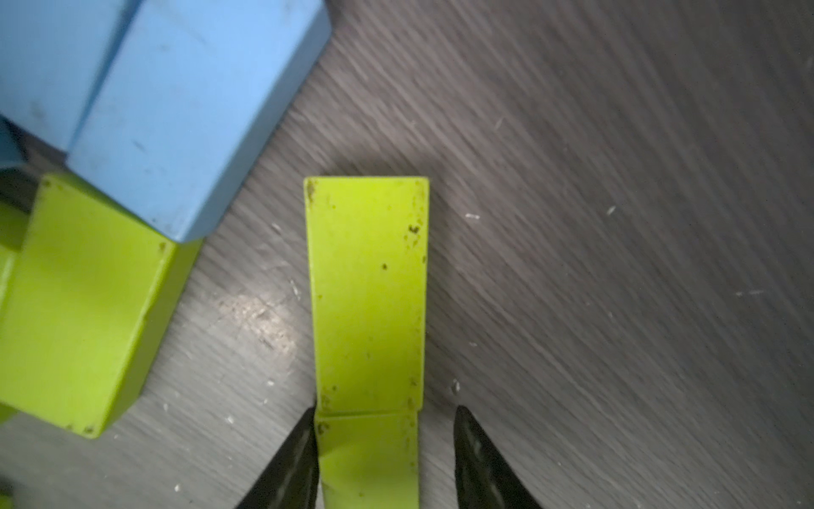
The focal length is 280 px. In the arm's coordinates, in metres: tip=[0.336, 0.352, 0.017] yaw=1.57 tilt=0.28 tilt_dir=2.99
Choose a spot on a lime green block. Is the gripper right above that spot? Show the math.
Lime green block: pixel (369, 448)
Going straight down, the gripper lands at: (396, 418)
Error right in the picture ≈ -0.009 m
Error up in the picture ≈ 0.003 m
Picture right, in the arm's axes = (cos(yaw), sin(yaw)) = (cos(1.57), sin(1.57)) = (0.001, 1.000)
Picture up, in the arm's axes = (-sin(yaw), cos(yaw)) = (-1.000, 0.001)
Move = error right · picture right + error up · picture up = -0.009 · (0.001, 1.000) + 0.003 · (-1.000, 0.001) = (-0.003, -0.009) m
Goal = tip + move = (0.336, 0.352) + (-0.003, -0.009) = (0.333, 0.343) m
Length of the move = √((-0.003)² + (-0.009)²) = 0.009 m
Lined up (within 0.02 m)? 0.009 < 0.02, so yes
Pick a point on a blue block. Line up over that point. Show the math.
Blue block: pixel (210, 68)
Going straight down, the gripper lands at: (396, 418)
Error right in the picture ≈ -0.041 m
Error up in the picture ≈ 0.093 m
Picture right, in the arm's axes = (cos(yaw), sin(yaw)) = (cos(1.57), sin(1.57)) = (0.001, 1.000)
Picture up, in the arm's axes = (-sin(yaw), cos(yaw)) = (-1.000, 0.001)
Move = error right · picture right + error up · picture up = -0.041 · (0.001, 1.000) + 0.093 · (-1.000, 0.001) = (-0.093, -0.041) m
Goal = tip + move = (0.336, 0.352) + (-0.093, -0.041) = (0.243, 0.311) m
Length of the move = √((-0.093)² + (-0.041)²) = 0.102 m
Already lined up (within 0.02 m)? 0.102 ≥ 0.02, so no
